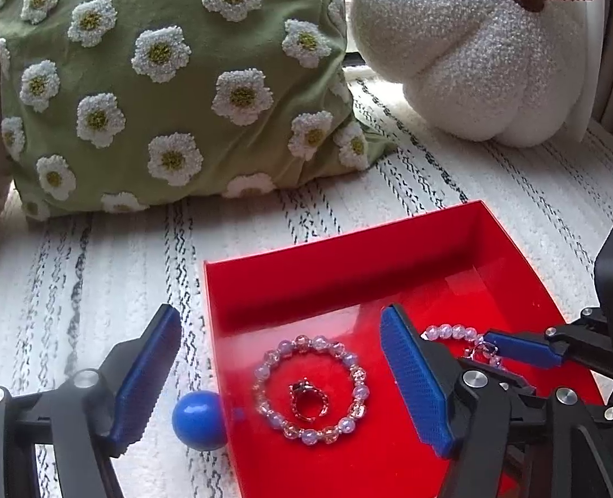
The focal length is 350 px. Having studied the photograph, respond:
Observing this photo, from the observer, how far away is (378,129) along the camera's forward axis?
0.382 meters

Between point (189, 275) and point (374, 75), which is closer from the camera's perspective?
point (189, 275)

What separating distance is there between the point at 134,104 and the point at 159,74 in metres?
0.031

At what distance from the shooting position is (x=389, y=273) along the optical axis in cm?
24.8

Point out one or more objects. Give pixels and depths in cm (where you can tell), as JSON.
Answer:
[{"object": "blue ball", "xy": [199, 420], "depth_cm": 15.1}, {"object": "small dark-stoned ring", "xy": [309, 402]}, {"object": "green daisy cushion", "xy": [176, 37], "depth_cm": 21.1}]

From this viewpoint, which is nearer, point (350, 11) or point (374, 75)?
point (350, 11)

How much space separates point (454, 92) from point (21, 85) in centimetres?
40.8

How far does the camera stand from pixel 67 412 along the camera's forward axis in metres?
0.058

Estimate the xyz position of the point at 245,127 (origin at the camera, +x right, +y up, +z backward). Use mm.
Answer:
(-48, 95, -258)

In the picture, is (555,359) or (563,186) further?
(563,186)

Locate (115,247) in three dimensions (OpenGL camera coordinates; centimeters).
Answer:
(-16.8, -0.2, -27.5)

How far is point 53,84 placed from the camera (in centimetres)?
20.5

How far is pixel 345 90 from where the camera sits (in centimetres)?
29.8

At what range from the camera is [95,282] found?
9.90 inches

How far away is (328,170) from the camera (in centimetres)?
31.2

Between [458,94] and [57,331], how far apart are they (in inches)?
16.59

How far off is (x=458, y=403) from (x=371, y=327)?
156mm

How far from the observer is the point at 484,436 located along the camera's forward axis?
0.059 m
